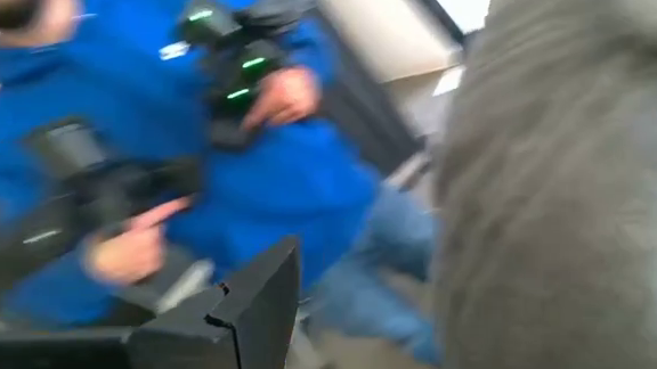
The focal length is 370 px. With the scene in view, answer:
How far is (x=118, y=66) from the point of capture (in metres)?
0.671

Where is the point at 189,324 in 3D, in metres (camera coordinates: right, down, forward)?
(-0.022, 0.022, 0.059)

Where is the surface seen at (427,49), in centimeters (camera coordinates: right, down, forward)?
(88.4, -120.7, 325.6)

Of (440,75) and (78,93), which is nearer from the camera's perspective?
(78,93)

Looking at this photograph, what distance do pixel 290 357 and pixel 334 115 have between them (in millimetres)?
1433

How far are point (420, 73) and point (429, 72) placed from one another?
108 mm

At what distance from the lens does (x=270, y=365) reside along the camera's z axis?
7.8 centimetres

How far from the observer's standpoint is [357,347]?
168.8 centimetres

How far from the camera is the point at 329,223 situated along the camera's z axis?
2.545ft

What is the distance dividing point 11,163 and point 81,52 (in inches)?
9.04

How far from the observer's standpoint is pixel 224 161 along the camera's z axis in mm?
718

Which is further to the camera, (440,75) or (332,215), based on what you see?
(440,75)

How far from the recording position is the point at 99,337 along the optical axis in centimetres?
3.5

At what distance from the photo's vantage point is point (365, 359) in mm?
1612

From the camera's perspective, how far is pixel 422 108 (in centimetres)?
307.1

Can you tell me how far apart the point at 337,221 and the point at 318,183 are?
0.302 ft

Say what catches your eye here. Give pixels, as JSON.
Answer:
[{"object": "grey hat", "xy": [569, 185]}]
